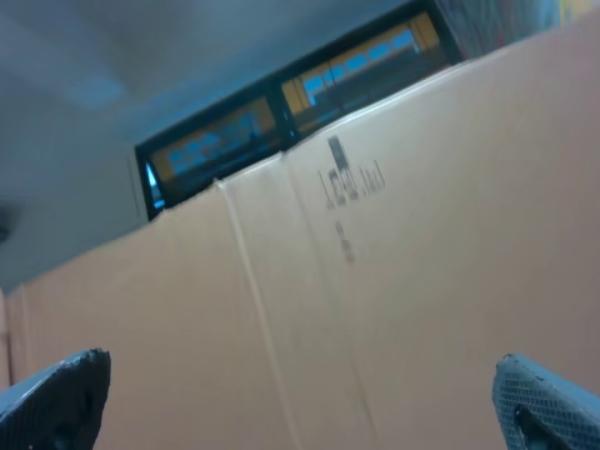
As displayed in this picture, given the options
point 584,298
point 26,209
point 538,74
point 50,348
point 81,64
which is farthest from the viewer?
point 26,209

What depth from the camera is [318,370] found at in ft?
2.24

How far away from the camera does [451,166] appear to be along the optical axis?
2.113 feet

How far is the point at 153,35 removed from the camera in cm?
205.0

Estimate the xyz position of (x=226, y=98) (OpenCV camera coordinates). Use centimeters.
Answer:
(-44.9, -78.0, 249.1)

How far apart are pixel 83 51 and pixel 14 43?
289 millimetres

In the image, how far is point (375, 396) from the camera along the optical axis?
0.64 m

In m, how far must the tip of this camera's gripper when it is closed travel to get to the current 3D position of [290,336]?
0.63

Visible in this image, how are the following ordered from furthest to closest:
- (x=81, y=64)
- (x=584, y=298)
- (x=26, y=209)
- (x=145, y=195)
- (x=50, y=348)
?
(x=26, y=209), (x=145, y=195), (x=81, y=64), (x=50, y=348), (x=584, y=298)

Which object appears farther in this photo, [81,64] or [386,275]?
[81,64]

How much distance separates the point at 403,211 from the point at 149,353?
0.57 meters

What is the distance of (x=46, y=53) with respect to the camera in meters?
1.99

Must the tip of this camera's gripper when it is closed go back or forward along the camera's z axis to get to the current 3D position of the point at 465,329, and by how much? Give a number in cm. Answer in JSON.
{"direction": "forward", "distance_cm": 51.0}

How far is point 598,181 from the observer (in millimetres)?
567

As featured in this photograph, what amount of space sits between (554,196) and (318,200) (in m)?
0.36

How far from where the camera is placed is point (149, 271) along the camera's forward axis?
852mm

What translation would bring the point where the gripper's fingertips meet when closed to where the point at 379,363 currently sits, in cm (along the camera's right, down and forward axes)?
(12.6, 18.6, 55.0)

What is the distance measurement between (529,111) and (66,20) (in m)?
2.06

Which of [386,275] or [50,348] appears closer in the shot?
[386,275]

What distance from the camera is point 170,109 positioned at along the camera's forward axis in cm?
249.4

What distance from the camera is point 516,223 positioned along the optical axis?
598mm

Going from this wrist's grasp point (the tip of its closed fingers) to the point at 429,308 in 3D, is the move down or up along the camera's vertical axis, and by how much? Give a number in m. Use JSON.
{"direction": "down", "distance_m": 0.094}

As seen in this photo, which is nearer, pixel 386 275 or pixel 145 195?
pixel 386 275

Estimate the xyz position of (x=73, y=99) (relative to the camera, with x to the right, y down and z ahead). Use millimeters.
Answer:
(-1274, -706, 2264)

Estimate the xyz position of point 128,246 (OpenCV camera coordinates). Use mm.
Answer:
(-375, 48, 884)

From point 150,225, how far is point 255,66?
174.8cm

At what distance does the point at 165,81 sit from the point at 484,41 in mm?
1660
